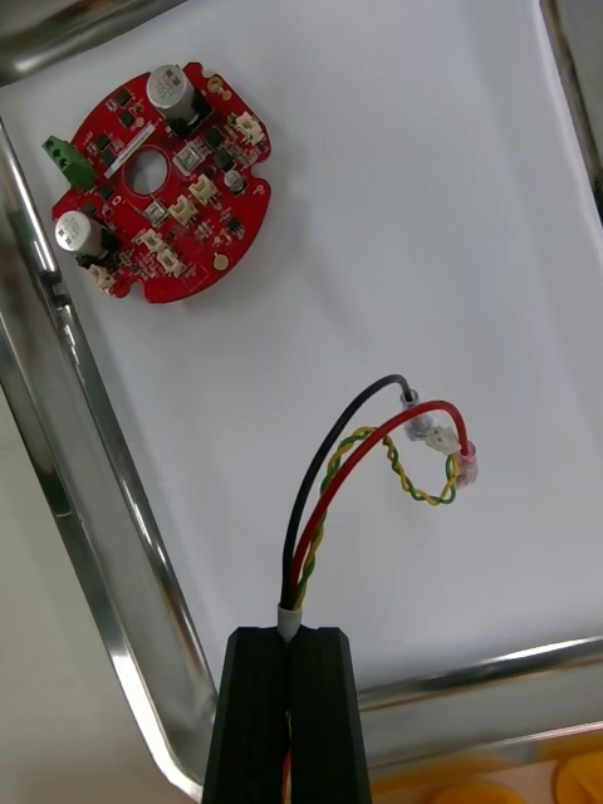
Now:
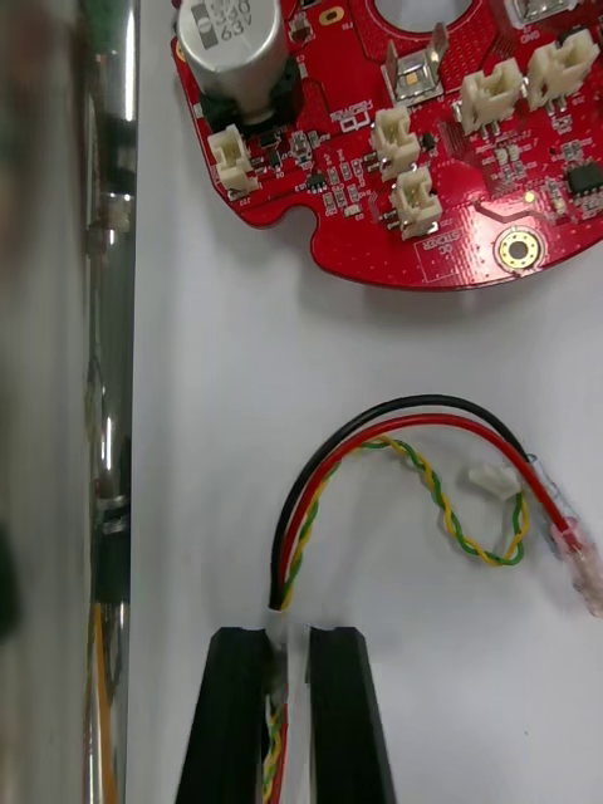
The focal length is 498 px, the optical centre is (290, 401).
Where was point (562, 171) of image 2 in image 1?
[225, 224]
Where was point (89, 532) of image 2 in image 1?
[111, 464]
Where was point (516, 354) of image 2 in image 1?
[260, 302]
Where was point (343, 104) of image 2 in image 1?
[134, 234]
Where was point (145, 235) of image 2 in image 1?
[82, 320]
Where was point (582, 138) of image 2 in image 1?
[227, 208]
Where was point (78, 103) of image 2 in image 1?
[32, 277]
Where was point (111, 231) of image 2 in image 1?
[66, 326]
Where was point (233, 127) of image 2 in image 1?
[92, 264]
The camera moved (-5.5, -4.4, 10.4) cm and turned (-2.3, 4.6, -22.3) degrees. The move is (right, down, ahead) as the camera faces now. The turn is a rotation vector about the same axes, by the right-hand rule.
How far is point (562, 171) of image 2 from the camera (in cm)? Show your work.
Match in image 1: (225, 224)
Lens distortion: small
Corrected for the turn = (225, 224) rotated by (2.3, -4.6, 22.3) degrees = (262, 180)
Parallax in x = 262 − 562 = -300 px
Pixels from centre = 262 − 290 = -28 px
Depth = (focal length × move right − pixels from centre × move ahead) / parallax = (498 × (-5.5) − (-28) × 10.4) / (-300) = (-2739 − (-291.2)) / (-300) = -2447.8 / (-300) = 8.2 cm
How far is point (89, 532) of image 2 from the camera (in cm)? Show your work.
Match in image 1: (111, 464)
Lens distortion: small
Corrected for the turn = (111, 464) rotated by (2.3, -4.6, 22.3) degrees = (59, 363)
Parallax in y = 363 − 532 = -169 px
Pixels from centre = 363 − 401 = -38 px
Depth = (focal length × move down − pixels from centre × move ahead) / parallax = (498 × (-4.4) − (-38) × 10.4) / (-169) = (-2191.2 − (-395.2)) / (-169) = -1796 / (-169) = 10.6 cm
